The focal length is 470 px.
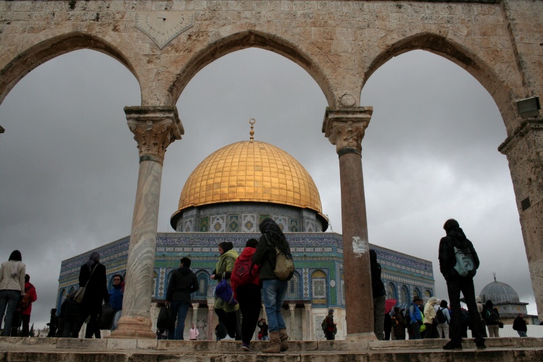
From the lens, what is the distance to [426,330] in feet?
29.6

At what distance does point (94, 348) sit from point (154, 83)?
162 inches

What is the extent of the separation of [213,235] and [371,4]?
16.7 m

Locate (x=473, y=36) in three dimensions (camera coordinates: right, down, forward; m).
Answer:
(3.41, -2.44, 7.91)

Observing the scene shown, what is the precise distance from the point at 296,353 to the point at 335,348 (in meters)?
1.06

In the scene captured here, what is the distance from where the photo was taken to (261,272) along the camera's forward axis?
4656mm

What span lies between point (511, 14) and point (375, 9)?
230 centimetres

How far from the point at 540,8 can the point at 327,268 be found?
15.6m

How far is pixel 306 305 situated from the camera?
20.9 meters

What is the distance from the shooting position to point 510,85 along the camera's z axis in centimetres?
762

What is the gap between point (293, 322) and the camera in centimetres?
2056

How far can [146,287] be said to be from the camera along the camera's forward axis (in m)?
6.43

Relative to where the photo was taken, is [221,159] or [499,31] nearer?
[499,31]

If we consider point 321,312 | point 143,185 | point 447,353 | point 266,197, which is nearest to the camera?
point 447,353

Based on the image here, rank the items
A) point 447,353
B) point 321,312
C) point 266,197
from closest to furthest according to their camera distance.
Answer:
point 447,353 → point 321,312 → point 266,197

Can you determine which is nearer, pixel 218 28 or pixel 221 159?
pixel 218 28

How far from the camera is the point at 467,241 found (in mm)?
4680

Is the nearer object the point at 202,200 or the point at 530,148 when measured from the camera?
the point at 530,148

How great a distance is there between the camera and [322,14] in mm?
7992

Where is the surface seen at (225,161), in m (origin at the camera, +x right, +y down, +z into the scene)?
(-2.68, -1.11, 27.45)

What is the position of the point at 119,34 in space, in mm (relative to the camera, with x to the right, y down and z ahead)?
(-2514, -2430, 7777)

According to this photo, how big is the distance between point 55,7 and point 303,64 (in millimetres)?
4350

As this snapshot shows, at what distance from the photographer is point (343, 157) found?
7047 millimetres
